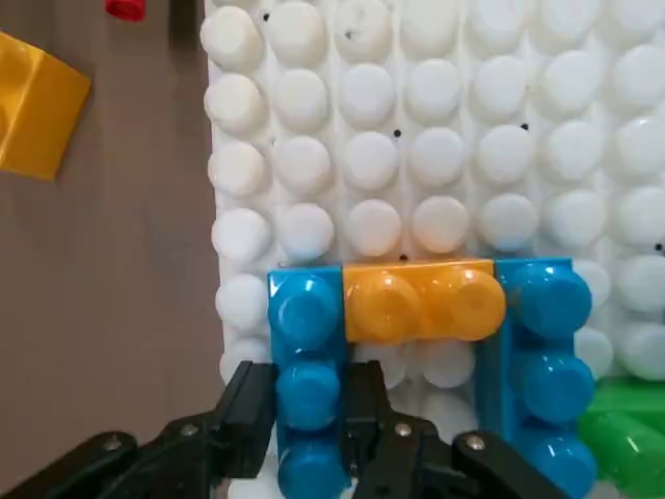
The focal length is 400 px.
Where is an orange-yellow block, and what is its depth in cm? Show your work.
Location: (421, 303)
Edges: (344, 306), (504, 298)
Apparent size = √((504 − 344)² + (306 − 298)²) = 160 px
True size ≈ 6.0 cm
Depth = focal length × true size / apparent size = 400 × 6.0 / 160 = 15.0 cm
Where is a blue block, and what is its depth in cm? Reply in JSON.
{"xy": [309, 381], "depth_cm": 13.0}
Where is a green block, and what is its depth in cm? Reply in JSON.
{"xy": [624, 437], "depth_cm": 15.2}
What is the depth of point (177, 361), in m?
0.232
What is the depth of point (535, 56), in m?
0.186
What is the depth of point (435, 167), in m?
0.185
